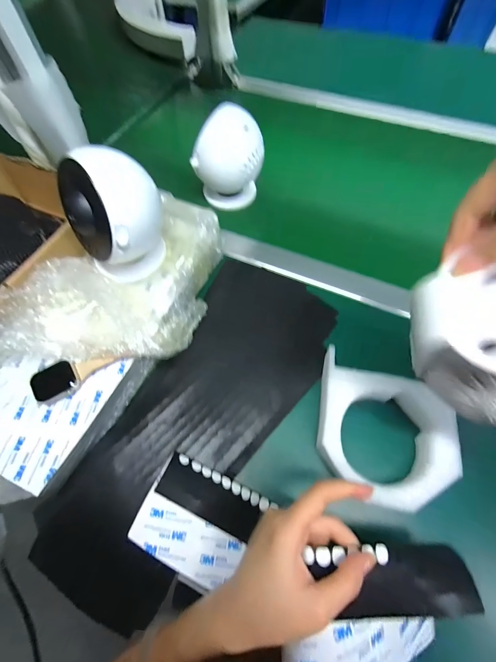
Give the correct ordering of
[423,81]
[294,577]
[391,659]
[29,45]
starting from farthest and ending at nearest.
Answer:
[423,81] → [29,45] → [391,659] → [294,577]

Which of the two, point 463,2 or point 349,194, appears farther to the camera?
point 463,2

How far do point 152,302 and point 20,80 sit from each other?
28.9 centimetres

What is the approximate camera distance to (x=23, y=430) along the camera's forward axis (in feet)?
0.923

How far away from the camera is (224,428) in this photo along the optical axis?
11.89 inches

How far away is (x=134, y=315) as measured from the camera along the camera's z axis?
1.024 ft

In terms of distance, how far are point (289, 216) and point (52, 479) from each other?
0.519 metres

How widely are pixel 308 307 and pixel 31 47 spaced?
1.373ft

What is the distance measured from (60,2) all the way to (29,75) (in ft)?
4.858

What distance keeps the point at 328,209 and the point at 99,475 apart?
1.747ft

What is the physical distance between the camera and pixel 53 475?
0.263 meters

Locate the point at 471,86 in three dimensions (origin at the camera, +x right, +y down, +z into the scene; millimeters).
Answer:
(1102, -1205, 1462)

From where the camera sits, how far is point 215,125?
0.385 metres

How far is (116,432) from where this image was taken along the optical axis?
12.25 inches

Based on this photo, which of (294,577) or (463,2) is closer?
(294,577)

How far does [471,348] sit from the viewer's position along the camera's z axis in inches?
6.07

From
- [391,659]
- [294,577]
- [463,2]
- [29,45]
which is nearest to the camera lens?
[294,577]

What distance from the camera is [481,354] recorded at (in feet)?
0.496

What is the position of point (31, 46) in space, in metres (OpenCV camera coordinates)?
(-0.231, -0.304, 0.317)

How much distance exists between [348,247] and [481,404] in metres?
0.417

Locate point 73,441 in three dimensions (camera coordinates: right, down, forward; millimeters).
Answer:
(-164, 104, 277)

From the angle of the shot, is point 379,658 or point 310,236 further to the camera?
point 310,236

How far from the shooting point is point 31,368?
30.9 centimetres
